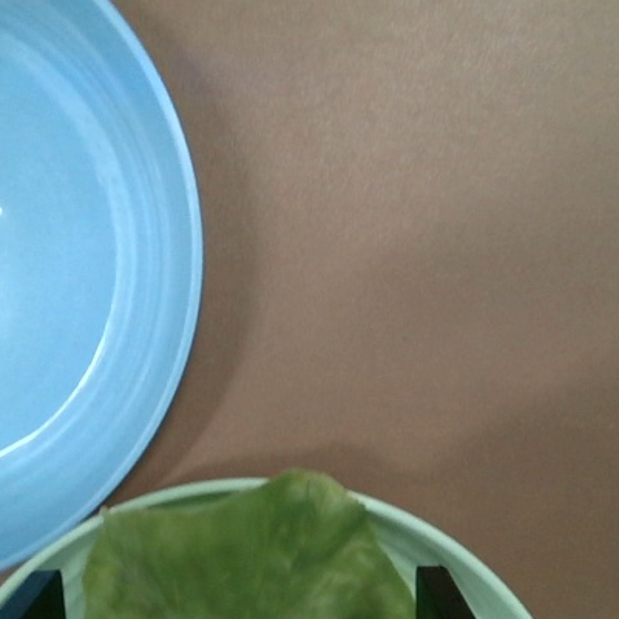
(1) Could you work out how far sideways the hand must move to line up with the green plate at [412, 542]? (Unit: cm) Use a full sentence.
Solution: For the fingers to line up with the green plate at [412, 542], the hand should shift 5.0 centimeters to the right.
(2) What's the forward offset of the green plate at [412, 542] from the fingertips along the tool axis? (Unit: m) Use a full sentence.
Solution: The forward offset of the green plate at [412, 542] from the gripper's fingertips along the tool axis is 0.013 meters.
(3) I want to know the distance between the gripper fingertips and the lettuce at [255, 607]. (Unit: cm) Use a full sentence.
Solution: The straight-line distance between the gripper tips and the lettuce at [255, 607] is 0.9 centimeters.
